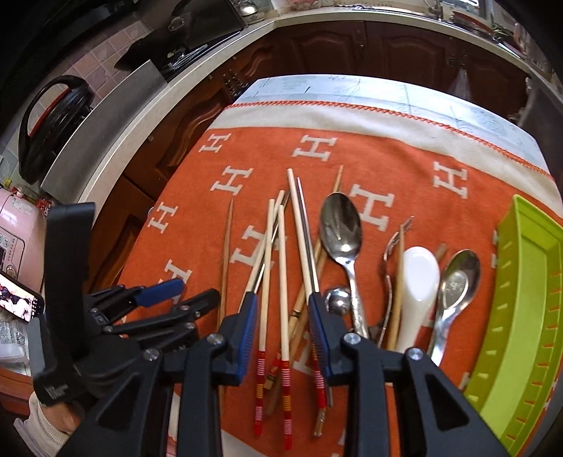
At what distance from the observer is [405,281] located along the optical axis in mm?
147

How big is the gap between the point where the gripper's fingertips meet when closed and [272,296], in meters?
0.067

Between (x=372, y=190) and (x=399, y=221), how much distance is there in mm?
46

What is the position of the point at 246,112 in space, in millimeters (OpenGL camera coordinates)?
(-66, 236, -336)

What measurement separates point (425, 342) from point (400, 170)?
0.591 feet

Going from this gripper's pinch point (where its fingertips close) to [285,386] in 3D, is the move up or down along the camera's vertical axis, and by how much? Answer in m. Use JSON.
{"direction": "down", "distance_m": 0.083}

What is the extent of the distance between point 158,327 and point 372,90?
43.6 centimetres

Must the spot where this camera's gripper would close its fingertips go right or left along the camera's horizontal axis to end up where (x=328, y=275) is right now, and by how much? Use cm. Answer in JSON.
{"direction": "right", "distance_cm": 4.0}

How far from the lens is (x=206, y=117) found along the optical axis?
457 millimetres

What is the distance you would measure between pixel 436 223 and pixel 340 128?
0.570 ft

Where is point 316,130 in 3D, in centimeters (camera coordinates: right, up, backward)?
(4.7, 15.3, -26.5)

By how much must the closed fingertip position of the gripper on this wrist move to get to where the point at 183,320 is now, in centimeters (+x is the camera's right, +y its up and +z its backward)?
(-7.1, -1.8, -0.4)

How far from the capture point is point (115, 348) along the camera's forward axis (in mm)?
75

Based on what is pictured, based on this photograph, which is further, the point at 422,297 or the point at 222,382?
the point at 422,297

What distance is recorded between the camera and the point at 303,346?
16.9 cm

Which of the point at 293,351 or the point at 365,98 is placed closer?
the point at 293,351

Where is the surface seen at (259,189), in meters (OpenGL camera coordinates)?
(-0.028, 0.063, -0.250)

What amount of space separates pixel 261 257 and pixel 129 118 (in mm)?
413

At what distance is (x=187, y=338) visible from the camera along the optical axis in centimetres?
11.4

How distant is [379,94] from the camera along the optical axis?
0.909 feet

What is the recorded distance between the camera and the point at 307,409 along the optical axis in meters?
0.143

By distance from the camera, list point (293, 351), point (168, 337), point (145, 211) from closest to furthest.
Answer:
point (168, 337), point (293, 351), point (145, 211)

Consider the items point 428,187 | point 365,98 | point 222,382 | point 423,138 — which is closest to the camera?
point 222,382

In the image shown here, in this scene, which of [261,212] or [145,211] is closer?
[261,212]

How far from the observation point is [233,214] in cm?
24.5

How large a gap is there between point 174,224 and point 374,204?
0.252m

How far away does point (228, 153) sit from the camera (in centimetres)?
29.7
